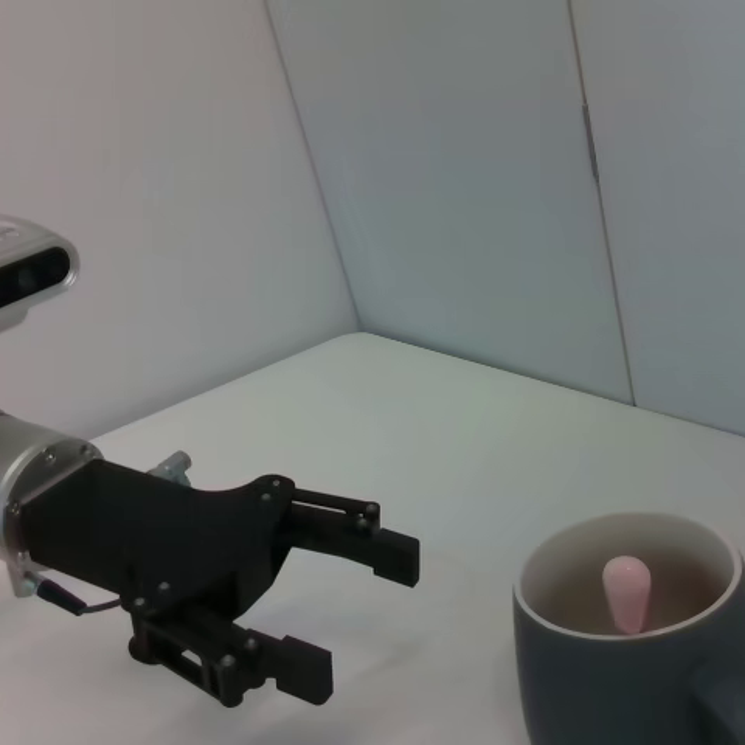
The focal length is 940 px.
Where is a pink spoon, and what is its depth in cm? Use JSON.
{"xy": [624, 575], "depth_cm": 34.9}
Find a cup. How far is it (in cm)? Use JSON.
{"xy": [691, 682], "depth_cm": 29.9}
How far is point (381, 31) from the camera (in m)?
0.710
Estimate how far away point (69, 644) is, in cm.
53.6
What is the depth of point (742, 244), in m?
0.518
